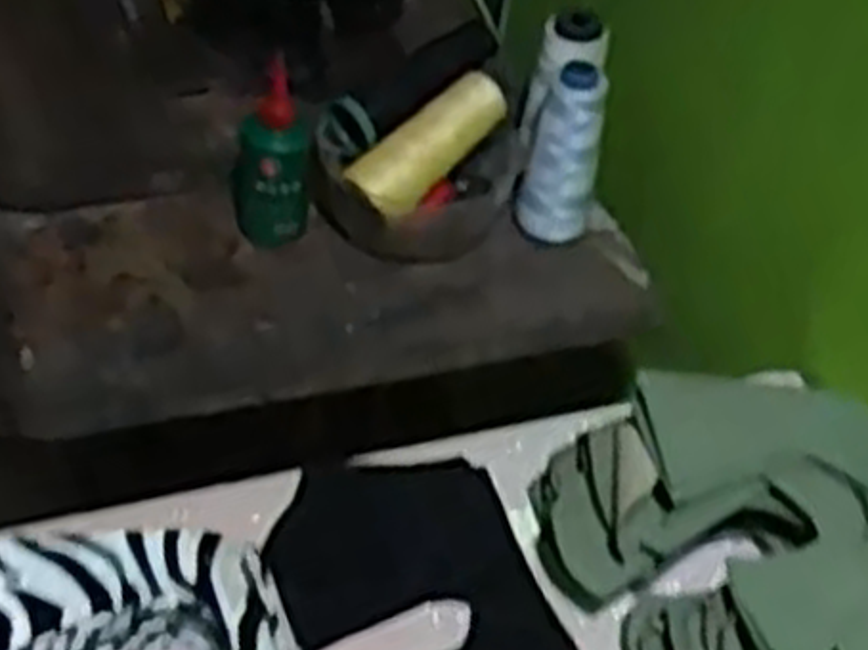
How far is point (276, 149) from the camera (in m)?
0.851
